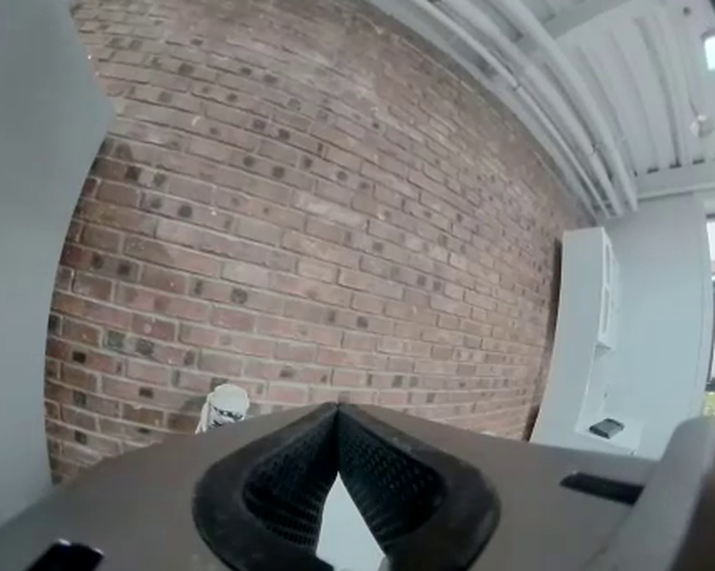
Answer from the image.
[INFO] d_depth(the spot at pixel [527, 117], the spot at pixel [251, 60]): 0.712 m
[INFO] d_depth(the spot at pixel [500, 373], the spot at pixel [301, 486]): 1.016 m
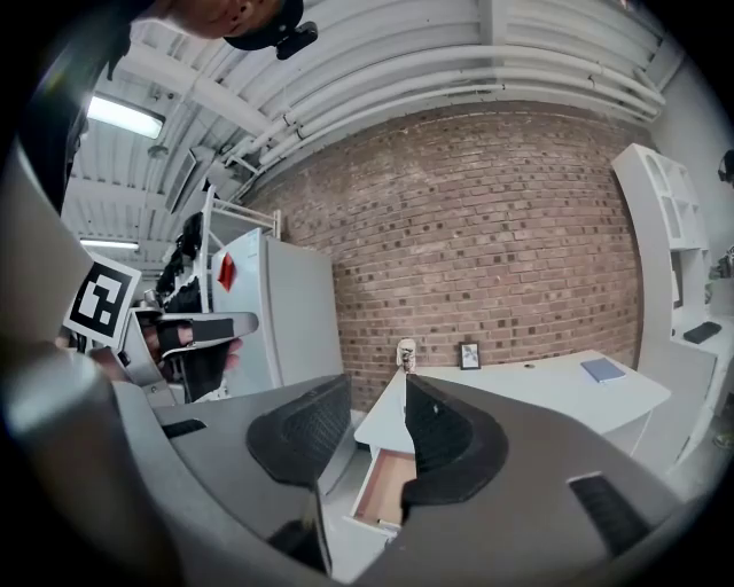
[INFO] d_depth(the spot at pixel [234, 184], the spot at pixel [290, 303]): 0.620 m
[INFO] d_depth(the spot at pixel [435, 203], the spot at pixel [412, 419]): 0.811 m
